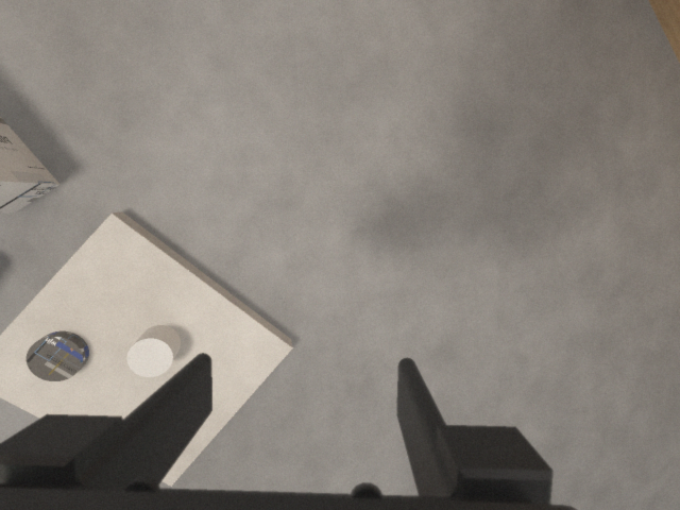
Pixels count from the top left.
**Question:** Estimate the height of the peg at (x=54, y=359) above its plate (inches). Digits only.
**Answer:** 0.5

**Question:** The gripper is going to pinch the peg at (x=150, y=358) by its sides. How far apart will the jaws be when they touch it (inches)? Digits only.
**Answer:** 1.4

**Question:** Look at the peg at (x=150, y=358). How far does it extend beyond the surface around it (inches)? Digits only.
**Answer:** 1.2

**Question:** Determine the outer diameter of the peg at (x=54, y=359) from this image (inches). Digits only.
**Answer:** 1.6

